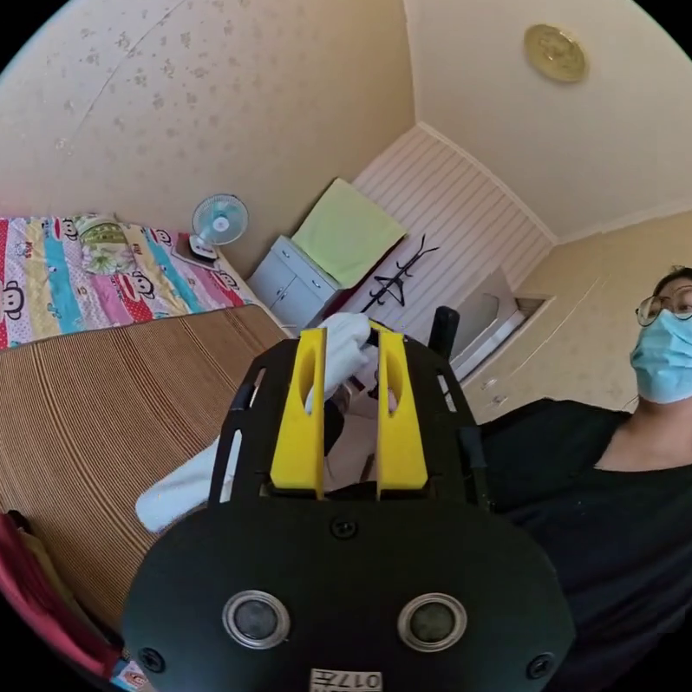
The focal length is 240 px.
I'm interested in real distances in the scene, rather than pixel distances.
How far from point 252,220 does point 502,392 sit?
102.17 inches

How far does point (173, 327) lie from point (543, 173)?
3342 millimetres

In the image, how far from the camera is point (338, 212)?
2.455m

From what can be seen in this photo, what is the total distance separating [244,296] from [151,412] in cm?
113.1

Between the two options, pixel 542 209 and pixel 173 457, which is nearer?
pixel 173 457

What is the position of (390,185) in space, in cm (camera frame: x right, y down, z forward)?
(52.8, -193.7, 252.6)

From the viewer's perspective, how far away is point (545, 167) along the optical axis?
58.84 inches

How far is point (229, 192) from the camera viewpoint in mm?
1584

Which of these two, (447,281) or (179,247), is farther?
(447,281)

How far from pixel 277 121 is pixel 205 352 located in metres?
1.724

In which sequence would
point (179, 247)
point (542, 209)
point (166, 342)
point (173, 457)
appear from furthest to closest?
1. point (542, 209)
2. point (179, 247)
3. point (166, 342)
4. point (173, 457)

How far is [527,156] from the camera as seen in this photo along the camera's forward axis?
155.3cm

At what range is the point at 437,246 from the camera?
2.550 metres

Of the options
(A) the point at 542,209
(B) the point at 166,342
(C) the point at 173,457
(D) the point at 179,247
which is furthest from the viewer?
(A) the point at 542,209

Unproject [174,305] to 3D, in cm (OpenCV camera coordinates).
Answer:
(-91.6, -20.5, 110.7)

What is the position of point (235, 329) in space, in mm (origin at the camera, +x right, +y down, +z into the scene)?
(-660, -96, 1370)

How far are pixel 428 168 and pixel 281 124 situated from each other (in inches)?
74.47

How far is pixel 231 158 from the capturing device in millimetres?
1335

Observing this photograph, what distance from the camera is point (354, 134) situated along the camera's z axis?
1.930 metres

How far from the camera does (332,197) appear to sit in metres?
2.423

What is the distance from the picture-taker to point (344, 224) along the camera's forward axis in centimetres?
247.8

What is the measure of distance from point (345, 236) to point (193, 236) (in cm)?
155.1

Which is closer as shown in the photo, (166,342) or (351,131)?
(166,342)
